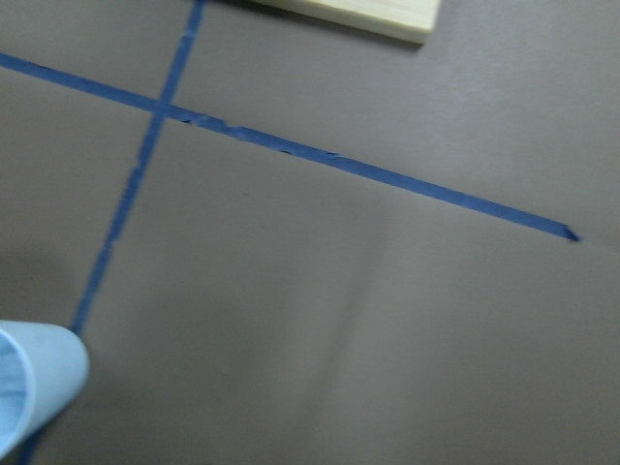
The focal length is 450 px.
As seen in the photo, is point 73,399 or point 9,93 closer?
point 73,399

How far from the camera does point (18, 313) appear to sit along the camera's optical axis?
31.2cm

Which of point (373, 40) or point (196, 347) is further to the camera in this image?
point (373, 40)

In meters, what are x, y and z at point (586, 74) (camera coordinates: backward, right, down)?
(-0.343, 0.212, -0.121)

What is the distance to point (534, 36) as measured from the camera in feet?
1.13

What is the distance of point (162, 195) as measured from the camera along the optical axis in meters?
0.32

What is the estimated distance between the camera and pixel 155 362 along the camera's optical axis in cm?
31.1

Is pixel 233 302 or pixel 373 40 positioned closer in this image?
pixel 233 302

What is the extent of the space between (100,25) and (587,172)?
0.38 m

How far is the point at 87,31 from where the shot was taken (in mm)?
336

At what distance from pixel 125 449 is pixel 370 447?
0.549 feet

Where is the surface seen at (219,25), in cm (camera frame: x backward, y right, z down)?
(-33.9, -7.0, -15.6)

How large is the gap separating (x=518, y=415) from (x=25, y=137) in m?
0.41

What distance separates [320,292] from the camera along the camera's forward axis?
320mm

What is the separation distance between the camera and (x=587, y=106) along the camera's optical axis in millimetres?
340

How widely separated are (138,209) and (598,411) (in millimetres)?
358

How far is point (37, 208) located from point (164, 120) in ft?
0.36

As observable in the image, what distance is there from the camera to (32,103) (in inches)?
12.94

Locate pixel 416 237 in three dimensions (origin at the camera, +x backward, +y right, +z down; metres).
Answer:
(-0.326, 0.076, 0.005)

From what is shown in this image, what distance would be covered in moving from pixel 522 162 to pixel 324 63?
6.54 inches

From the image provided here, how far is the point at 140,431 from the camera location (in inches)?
12.03
